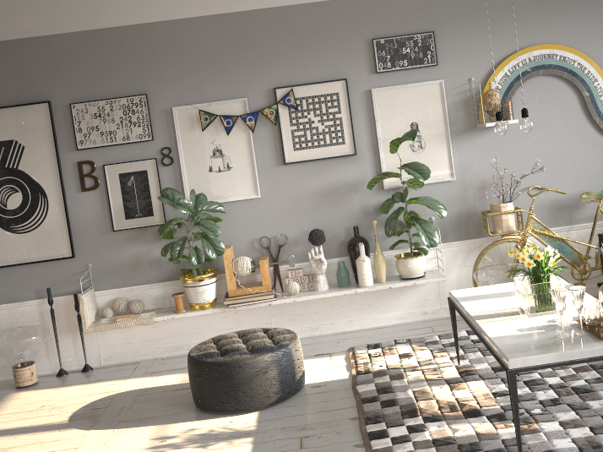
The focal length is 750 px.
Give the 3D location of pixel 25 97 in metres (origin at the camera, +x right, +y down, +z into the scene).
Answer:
(-2.13, -1.00, 5.88)

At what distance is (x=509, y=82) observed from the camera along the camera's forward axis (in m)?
5.78

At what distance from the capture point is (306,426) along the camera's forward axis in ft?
14.0

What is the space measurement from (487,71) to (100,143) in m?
3.10

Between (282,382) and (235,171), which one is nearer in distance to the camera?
(282,382)

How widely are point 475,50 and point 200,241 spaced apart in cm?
265

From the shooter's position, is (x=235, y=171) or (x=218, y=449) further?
(x=235, y=171)

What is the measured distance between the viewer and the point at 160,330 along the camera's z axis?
6097 mm

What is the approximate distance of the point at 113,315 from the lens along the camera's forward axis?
6.03 m

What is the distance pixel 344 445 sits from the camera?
3.93 meters

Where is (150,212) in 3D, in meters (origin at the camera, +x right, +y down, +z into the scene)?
(-1.18, -0.11, 5.96)

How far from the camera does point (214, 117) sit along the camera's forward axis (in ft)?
19.1

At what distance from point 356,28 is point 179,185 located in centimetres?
187

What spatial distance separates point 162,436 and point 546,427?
2154 mm

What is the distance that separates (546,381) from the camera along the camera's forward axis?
14.2 ft

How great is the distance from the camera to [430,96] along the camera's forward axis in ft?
19.1

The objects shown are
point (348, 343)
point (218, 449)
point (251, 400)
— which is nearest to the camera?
point (218, 449)

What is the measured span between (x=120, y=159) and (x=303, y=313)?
1894mm

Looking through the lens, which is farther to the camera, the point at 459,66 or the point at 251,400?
the point at 459,66

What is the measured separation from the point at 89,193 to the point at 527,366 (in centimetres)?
386

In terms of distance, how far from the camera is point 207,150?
589 centimetres

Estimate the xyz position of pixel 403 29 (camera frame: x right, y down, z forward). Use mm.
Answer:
(801, -1544, 5771)

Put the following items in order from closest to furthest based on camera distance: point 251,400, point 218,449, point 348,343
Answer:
point 218,449, point 251,400, point 348,343
